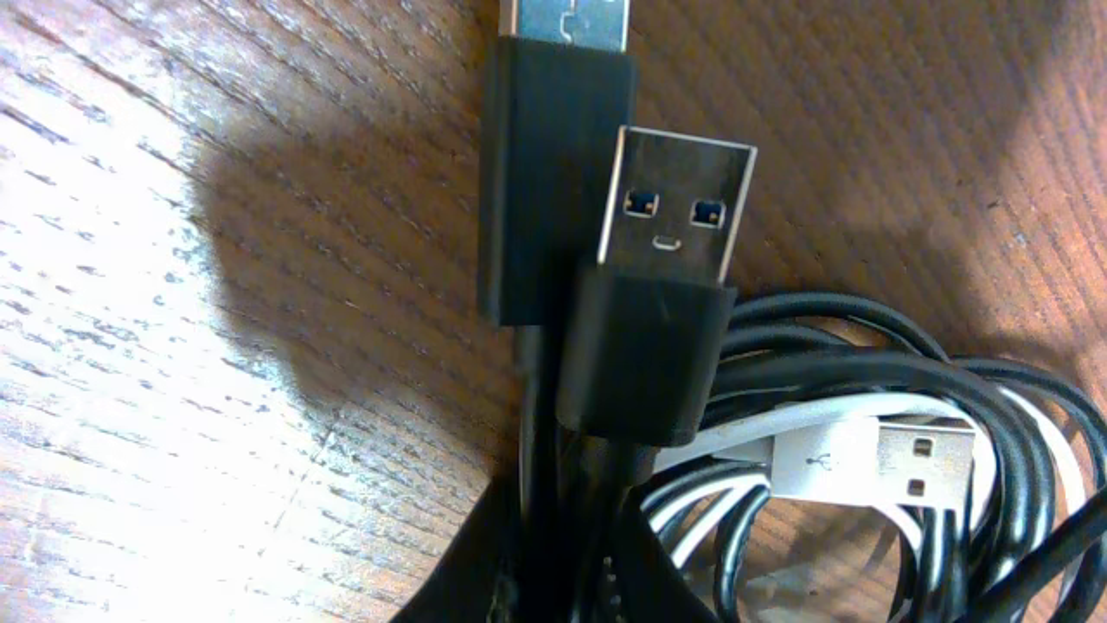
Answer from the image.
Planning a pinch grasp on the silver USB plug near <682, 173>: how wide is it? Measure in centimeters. 1.3 cm
